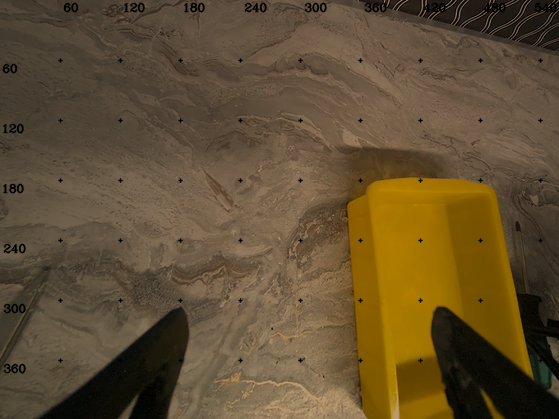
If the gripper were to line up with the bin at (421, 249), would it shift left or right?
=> From what I can see, right.
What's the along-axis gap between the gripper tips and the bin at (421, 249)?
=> About 20.6 centimeters, forward only.
